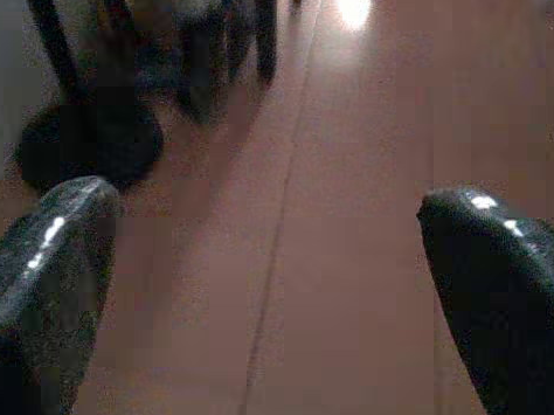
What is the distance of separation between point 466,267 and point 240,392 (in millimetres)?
742

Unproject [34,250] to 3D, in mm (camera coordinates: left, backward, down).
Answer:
(35, -67, 6)

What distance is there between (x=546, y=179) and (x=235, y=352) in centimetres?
70.7

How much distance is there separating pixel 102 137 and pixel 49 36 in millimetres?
231

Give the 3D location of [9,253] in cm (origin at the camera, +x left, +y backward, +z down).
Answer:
(3.9, -6.6, 0.7)

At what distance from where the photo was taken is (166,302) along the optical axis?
82.5 centimetres

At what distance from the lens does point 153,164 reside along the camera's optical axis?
3.084 feet

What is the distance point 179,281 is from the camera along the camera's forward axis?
2.764 ft

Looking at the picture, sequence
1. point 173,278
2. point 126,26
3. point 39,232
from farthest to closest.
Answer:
point 126,26 > point 173,278 > point 39,232

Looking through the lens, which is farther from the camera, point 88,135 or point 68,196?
point 88,135

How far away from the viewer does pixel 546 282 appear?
68 millimetres

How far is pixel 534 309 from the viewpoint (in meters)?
0.069

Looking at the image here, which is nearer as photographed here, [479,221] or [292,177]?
[479,221]

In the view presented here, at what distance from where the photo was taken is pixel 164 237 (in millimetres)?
873

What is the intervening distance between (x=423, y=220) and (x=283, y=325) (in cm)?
74.7

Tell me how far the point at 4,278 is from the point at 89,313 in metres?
0.021

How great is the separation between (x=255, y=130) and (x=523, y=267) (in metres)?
0.975

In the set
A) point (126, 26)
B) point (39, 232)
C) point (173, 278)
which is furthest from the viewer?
point (126, 26)

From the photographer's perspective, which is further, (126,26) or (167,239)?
(126,26)

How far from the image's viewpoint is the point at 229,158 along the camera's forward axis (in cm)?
97.7

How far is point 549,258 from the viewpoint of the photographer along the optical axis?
0.071m

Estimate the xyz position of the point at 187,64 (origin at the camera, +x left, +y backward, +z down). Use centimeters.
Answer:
(17.7, -91.7, -28.1)

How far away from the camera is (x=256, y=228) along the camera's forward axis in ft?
2.951
